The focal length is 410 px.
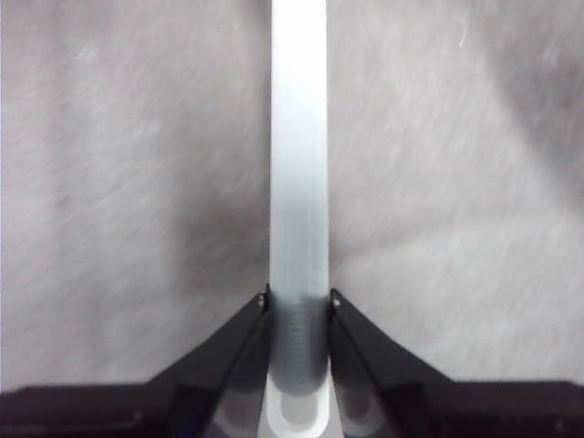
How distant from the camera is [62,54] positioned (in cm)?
28.4

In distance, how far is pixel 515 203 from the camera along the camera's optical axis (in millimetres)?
280

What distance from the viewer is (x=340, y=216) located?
26.2cm

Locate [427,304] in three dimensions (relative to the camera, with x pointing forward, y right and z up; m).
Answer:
(0.247, 0.076, -0.050)

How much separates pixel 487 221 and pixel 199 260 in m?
0.186

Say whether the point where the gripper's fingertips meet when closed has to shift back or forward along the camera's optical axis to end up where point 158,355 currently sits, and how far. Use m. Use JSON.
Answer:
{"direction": "forward", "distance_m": 0.085}

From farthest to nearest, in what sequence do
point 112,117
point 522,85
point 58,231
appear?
point 522,85 > point 112,117 > point 58,231

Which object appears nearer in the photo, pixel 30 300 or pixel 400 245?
pixel 30 300

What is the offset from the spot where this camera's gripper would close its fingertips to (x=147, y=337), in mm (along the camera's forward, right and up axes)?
(88, -80, -35)

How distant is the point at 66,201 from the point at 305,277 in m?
0.191

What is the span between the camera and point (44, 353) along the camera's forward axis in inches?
8.33

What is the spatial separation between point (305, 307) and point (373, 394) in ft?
0.123

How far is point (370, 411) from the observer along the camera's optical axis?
8.5 centimetres

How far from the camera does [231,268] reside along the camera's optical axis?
24.1 cm

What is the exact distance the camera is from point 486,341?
24.2 centimetres

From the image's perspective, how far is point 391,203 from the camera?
0.270 metres

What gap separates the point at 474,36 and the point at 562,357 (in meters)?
0.248

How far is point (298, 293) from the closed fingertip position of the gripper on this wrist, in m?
0.018

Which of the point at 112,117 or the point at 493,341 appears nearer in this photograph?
the point at 493,341

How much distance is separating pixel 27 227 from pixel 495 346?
276 millimetres

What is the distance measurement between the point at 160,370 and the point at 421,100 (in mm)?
248

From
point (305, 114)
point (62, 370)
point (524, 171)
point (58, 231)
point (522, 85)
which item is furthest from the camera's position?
point (522, 85)

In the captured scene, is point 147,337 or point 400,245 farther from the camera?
point 400,245

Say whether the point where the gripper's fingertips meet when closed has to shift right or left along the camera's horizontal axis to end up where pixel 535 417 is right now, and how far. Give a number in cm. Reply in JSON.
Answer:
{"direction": "right", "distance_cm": 3.0}

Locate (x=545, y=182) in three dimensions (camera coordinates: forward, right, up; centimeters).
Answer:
(29.0, 17.1, 2.6)

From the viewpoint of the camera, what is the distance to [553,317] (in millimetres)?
253

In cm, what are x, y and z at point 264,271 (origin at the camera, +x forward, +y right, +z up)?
(24.2, -2.0, -3.0)
